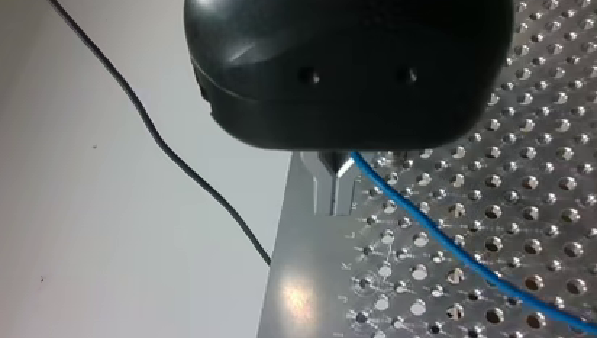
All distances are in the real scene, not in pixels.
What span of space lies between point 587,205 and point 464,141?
7.8 cm

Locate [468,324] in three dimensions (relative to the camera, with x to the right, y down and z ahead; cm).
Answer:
(9.3, 8.4, 23.8)

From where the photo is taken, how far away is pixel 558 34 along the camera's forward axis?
0.996ft

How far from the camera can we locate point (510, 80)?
297 millimetres

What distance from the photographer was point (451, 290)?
247 mm

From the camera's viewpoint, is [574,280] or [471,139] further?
[471,139]

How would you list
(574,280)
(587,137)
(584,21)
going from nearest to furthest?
1. (574,280)
2. (587,137)
3. (584,21)

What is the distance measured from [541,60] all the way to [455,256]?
150mm

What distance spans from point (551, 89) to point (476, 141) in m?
0.059

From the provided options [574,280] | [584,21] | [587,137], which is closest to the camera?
[574,280]

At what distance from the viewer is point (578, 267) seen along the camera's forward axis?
0.236 metres

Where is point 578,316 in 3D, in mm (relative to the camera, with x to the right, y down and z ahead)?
(145, 77, 225)

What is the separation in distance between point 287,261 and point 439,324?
9.7 cm

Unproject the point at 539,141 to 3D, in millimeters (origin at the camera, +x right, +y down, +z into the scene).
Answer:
(150, -17, 274)

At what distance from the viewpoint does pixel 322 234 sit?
0.930 ft

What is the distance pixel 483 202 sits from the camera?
0.265 meters

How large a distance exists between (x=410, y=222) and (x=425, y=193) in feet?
0.070

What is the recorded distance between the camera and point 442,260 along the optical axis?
0.840 ft

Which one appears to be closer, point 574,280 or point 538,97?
point 574,280

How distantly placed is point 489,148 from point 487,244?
0.063 meters

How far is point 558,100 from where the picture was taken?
0.932ft

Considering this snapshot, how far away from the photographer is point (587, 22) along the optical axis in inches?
11.88
